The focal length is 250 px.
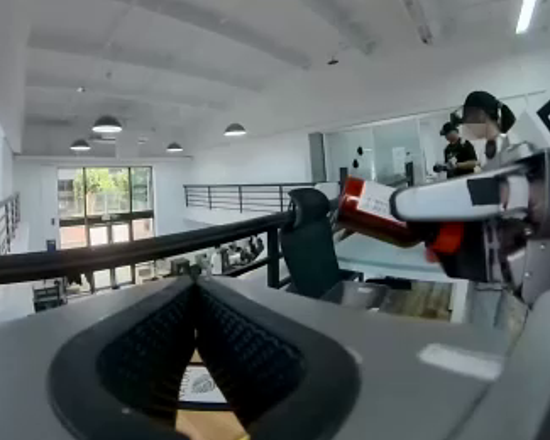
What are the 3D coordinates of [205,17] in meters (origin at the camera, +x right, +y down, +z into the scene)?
(-0.918, -3.114, 3.065)

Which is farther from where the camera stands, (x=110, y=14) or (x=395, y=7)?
(x=395, y=7)

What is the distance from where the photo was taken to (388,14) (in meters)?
3.50

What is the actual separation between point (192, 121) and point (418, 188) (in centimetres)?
766.1

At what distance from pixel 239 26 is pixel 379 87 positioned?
3387 millimetres

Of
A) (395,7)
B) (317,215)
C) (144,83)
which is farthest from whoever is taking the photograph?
(144,83)

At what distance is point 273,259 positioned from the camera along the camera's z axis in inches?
56.81

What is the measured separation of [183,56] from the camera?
4.16 meters

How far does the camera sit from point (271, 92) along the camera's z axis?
628.0 centimetres

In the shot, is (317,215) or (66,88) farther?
(66,88)

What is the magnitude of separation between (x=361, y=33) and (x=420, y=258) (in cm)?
463.1

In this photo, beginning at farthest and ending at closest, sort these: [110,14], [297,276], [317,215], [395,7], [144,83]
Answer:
[144,83], [395,7], [110,14], [317,215], [297,276]

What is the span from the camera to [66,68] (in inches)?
124.63

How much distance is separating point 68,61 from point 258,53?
3821 millimetres

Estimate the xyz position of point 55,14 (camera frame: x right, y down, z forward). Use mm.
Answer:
(-2916, -2775, 1893)

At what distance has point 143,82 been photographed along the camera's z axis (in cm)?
458.1

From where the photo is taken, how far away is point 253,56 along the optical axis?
466.2 centimetres

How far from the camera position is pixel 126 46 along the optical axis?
130.15 inches

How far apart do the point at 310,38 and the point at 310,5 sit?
1.47 metres

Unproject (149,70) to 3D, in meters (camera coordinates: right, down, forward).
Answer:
(-2.455, -3.031, 4.157)

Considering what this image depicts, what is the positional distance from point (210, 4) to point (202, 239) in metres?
3.64

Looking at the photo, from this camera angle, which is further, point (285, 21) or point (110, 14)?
point (285, 21)

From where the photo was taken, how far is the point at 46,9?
1.74 metres
